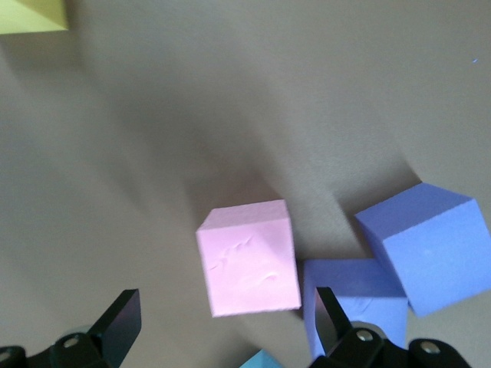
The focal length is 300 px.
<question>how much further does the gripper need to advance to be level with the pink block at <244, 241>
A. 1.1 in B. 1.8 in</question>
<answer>A</answer>
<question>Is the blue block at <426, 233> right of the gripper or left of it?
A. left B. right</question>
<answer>B</answer>
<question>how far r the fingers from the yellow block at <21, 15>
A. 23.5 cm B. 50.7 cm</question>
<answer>A</answer>
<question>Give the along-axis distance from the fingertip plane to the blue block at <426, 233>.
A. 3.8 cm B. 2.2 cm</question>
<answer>B</answer>
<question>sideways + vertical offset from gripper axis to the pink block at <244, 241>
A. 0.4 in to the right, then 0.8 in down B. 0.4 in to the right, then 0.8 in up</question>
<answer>B</answer>
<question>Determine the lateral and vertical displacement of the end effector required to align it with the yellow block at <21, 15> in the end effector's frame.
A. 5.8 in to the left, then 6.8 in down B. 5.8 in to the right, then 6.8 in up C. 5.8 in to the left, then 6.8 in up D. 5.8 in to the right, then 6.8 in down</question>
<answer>C</answer>
